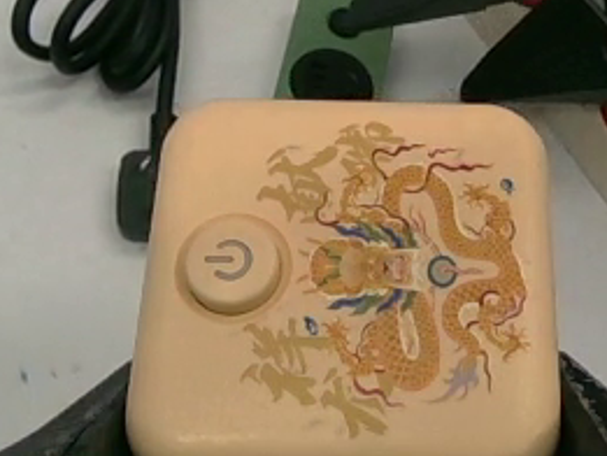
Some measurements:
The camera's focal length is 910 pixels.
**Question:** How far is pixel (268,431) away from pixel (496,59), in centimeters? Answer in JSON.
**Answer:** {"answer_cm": 31.7}

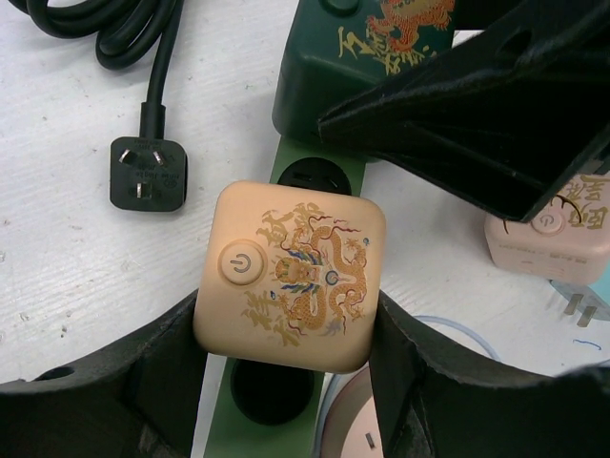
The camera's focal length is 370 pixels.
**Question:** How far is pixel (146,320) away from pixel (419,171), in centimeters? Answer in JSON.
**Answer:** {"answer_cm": 14.8}

